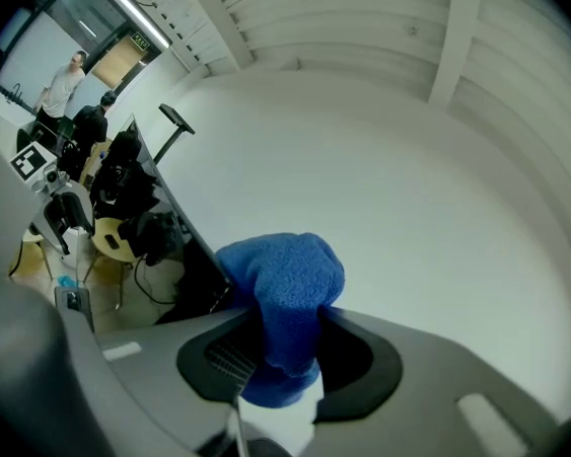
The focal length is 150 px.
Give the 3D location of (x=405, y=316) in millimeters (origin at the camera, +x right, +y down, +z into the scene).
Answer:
(355, 263, 346)

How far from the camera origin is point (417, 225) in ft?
1.320

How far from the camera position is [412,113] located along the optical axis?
1.646ft

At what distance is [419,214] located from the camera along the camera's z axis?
40.8 centimetres

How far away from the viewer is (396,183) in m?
0.457

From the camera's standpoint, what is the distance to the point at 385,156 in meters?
0.487

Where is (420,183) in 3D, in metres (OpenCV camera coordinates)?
(0.480, -0.163, 0.428)

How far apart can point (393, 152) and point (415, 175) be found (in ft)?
0.413

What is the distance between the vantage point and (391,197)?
1.476 feet

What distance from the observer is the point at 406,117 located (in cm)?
50.8

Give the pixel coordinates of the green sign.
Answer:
[139, 45]

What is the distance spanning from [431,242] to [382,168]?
30.4 cm

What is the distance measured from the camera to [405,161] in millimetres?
466
